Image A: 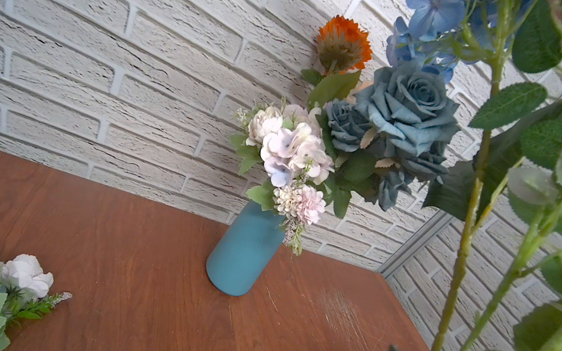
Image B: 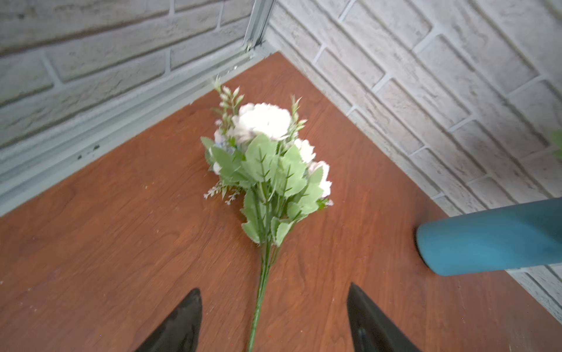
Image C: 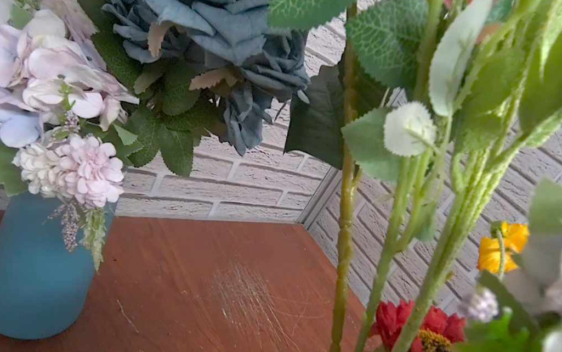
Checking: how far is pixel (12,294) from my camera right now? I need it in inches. 13.8
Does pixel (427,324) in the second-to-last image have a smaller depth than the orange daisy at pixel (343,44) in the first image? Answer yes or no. yes
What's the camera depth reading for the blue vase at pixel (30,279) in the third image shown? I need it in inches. 13.6
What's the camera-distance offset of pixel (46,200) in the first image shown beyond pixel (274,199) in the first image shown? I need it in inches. 2.8
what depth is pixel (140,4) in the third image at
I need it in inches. 9.6
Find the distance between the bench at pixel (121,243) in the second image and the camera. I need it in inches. 8.0
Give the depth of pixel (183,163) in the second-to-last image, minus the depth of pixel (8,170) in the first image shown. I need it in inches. -5.7
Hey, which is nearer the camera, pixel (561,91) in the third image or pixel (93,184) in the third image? pixel (561,91) in the third image
